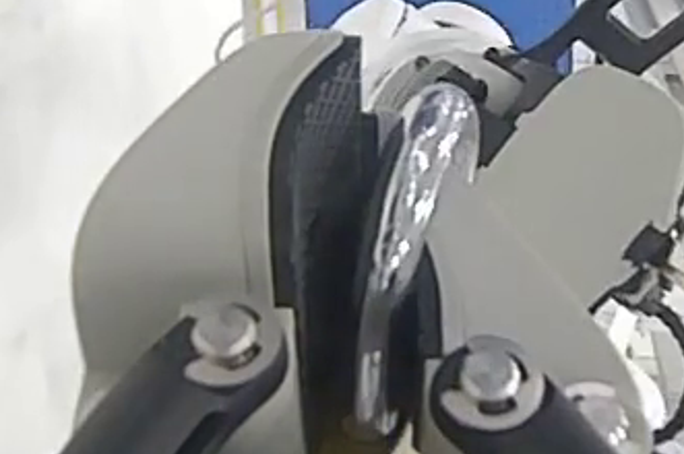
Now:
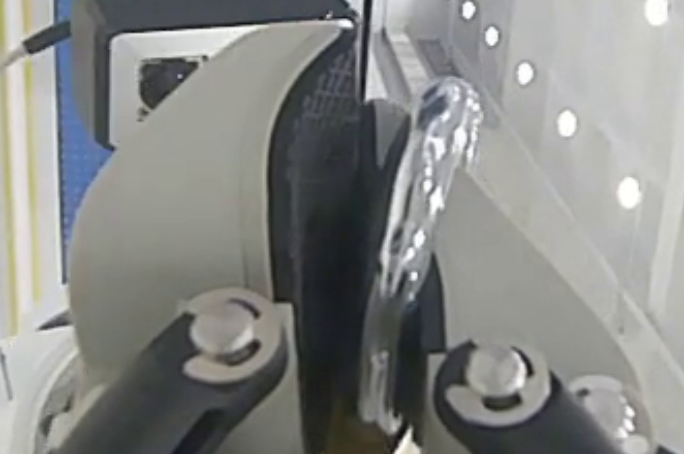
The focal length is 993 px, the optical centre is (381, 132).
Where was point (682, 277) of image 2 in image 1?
out of view
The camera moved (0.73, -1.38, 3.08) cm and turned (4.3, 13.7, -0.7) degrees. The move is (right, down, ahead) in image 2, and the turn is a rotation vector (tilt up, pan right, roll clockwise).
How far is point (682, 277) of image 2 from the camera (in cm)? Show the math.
In image 1: out of view, so can't triangulate
Depth by eye ~ 718.8 cm
